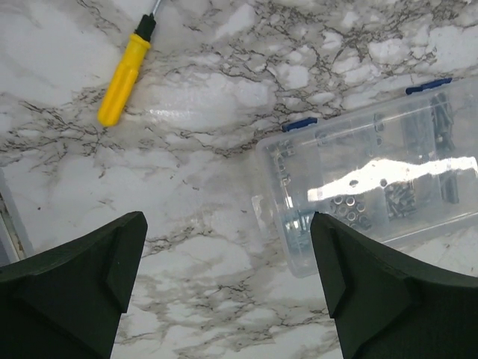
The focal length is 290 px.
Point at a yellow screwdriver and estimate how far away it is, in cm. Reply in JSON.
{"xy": [123, 78], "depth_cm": 24.7}
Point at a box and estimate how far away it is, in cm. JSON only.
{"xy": [373, 194], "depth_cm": 30.0}
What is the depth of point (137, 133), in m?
0.275
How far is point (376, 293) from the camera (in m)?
0.082
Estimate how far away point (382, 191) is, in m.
0.300
